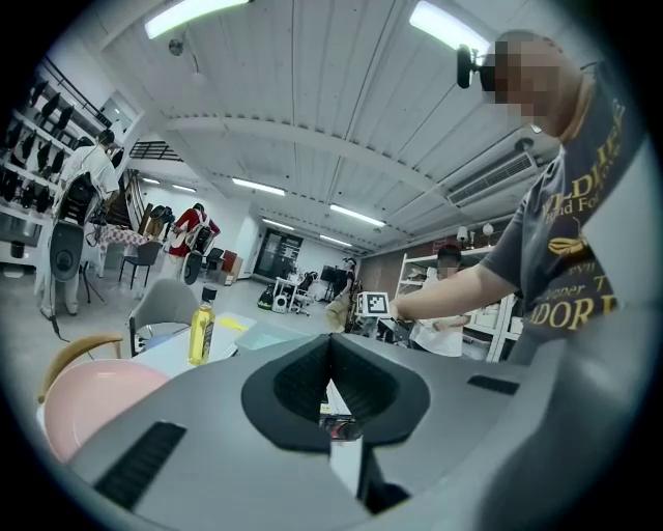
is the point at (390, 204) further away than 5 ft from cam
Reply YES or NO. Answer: YES
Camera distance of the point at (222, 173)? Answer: around 11.1 ft
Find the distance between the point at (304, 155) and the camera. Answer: around 7.6 ft
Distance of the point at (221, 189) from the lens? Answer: around 13.5 ft
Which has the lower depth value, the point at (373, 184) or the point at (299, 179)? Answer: the point at (373, 184)
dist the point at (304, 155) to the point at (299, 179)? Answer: around 2.7 ft
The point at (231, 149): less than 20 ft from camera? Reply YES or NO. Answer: YES
